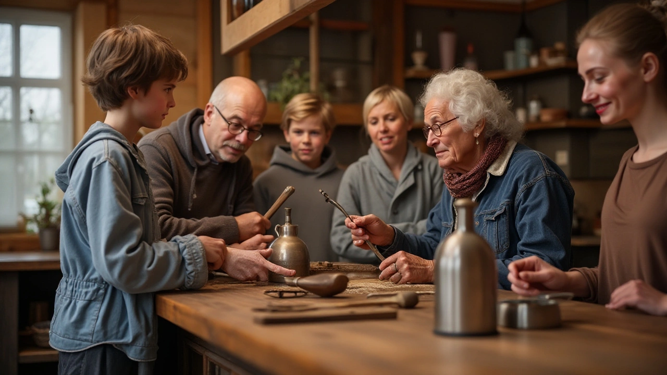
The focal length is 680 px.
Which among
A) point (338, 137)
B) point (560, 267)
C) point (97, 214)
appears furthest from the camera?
point (338, 137)

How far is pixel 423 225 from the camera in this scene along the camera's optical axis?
3.22 metres

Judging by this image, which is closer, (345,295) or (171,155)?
(345,295)

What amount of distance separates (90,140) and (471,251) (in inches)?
44.5

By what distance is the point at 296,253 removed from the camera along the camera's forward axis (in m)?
2.20

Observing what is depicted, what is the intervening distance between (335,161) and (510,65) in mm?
3004

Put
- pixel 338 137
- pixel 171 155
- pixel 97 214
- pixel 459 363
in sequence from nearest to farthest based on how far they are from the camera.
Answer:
pixel 459 363, pixel 97 214, pixel 171 155, pixel 338 137

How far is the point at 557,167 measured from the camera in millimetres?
2295

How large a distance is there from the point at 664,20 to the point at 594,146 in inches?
177

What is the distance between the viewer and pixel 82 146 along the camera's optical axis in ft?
6.15

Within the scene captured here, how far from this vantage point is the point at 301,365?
1131 mm

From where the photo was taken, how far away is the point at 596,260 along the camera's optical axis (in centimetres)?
544

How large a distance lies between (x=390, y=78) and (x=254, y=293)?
169 inches

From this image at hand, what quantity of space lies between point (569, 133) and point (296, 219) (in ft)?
10.6

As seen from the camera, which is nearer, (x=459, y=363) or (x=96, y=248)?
(x=459, y=363)

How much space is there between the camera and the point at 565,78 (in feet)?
19.3

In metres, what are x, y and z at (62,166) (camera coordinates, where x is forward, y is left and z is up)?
(1.94, 0.77, 0.06)

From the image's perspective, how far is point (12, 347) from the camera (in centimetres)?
364

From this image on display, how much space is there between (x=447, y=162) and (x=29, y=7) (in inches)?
156

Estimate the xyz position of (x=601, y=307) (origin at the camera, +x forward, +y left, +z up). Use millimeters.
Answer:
(1677, -656, -295)

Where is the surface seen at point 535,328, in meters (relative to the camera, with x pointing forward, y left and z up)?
(1.37, -0.41, -0.28)

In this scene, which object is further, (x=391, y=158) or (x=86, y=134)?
(x=391, y=158)

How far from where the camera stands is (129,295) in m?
1.86
